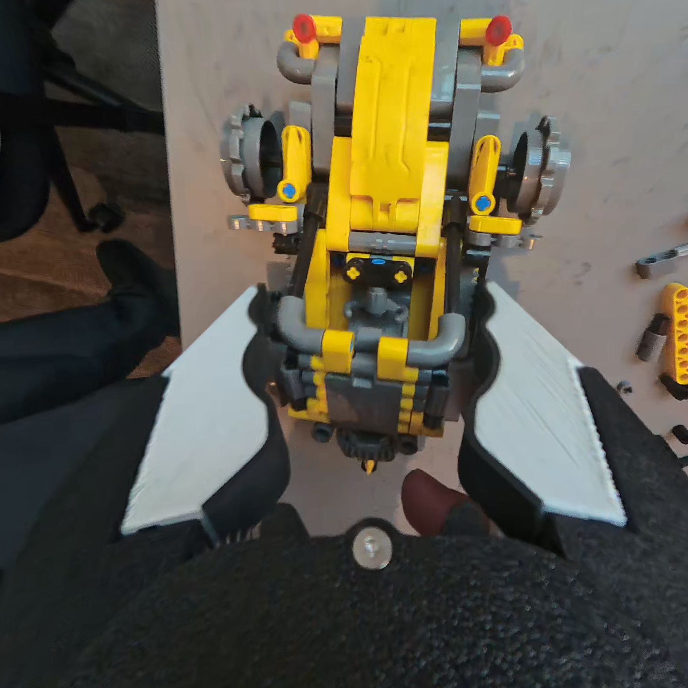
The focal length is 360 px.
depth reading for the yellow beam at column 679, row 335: 162 millimeters
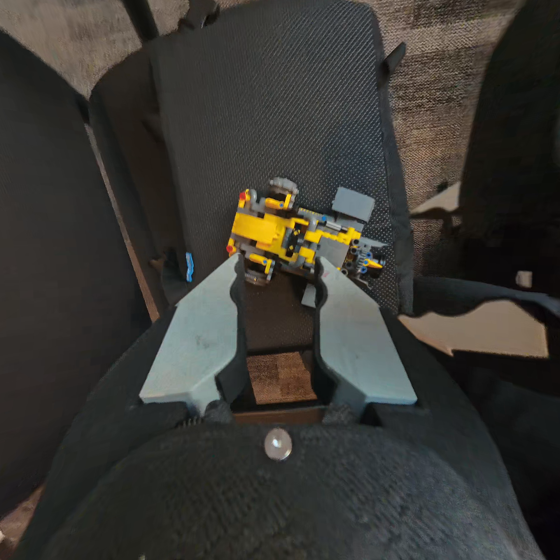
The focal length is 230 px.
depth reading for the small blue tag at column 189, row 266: 323 millimeters
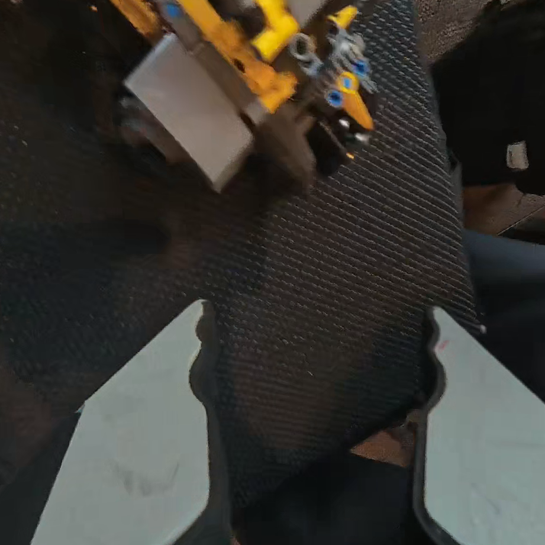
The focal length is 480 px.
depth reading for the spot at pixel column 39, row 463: 81 millimeters
